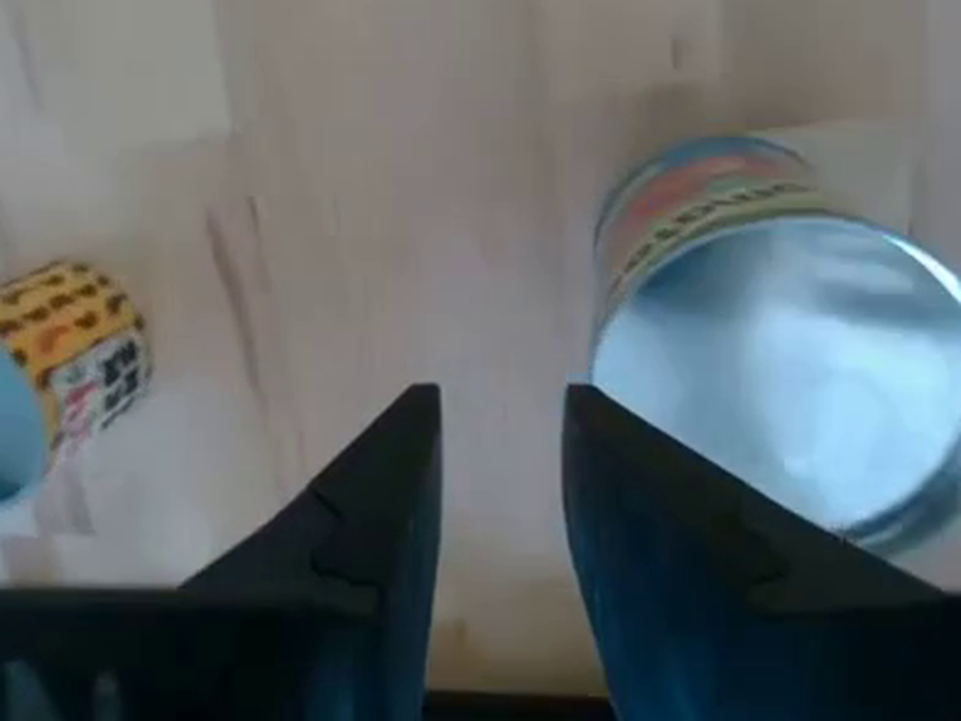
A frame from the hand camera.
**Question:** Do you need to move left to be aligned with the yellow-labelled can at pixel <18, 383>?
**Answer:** Yep

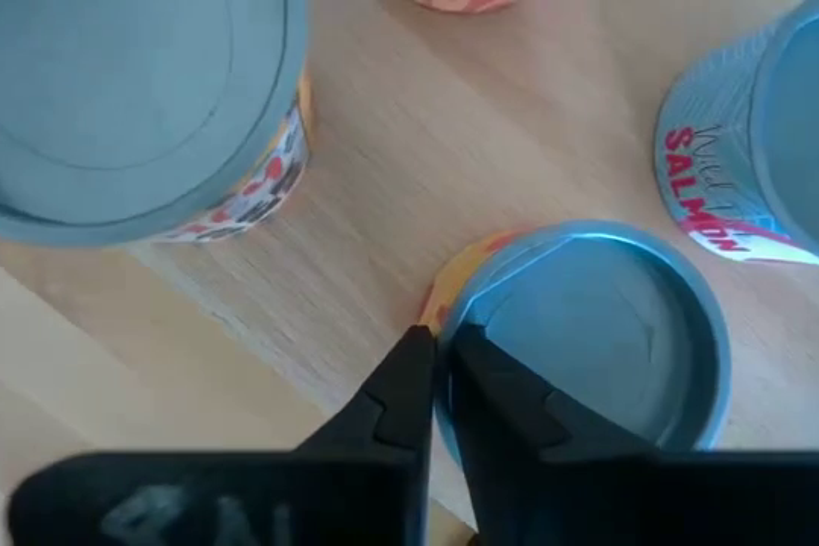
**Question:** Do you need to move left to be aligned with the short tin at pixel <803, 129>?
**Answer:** Nope

